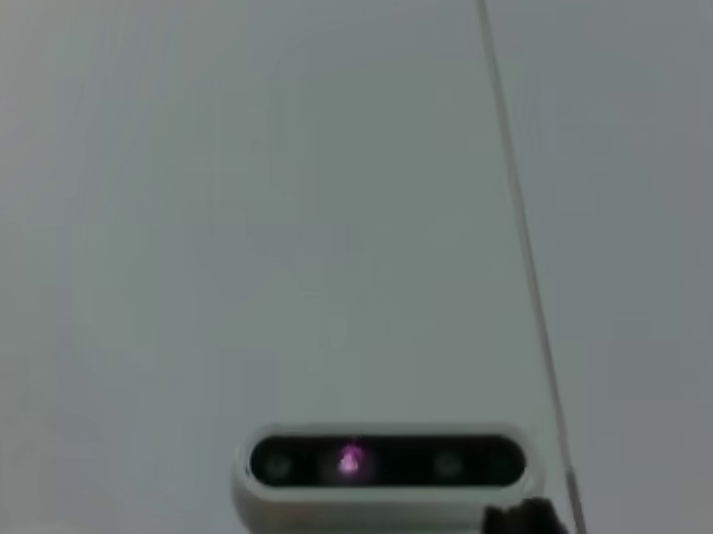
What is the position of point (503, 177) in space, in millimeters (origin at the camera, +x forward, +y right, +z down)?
(775, 95, -58)

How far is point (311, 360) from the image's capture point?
0.79 m

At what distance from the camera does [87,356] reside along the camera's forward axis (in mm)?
803

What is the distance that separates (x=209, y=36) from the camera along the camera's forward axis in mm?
790

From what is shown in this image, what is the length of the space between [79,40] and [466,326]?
12.62 inches

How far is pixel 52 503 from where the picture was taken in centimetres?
80.7

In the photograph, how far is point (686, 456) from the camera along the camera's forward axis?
2.528 ft

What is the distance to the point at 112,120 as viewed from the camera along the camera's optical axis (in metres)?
0.80

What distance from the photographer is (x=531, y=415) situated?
0.78m

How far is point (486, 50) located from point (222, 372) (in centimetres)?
27.3

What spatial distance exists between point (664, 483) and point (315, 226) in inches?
11.10

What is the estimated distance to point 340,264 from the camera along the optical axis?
786mm

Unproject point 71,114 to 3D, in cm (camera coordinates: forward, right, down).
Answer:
(80.0, -19.1, -10.2)

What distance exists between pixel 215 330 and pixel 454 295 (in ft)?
0.53

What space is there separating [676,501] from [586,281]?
154 mm

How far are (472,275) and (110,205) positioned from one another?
24.7 cm

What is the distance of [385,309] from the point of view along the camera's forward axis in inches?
30.85

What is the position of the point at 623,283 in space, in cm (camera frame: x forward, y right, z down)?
(77.0, 17.1, 1.1)
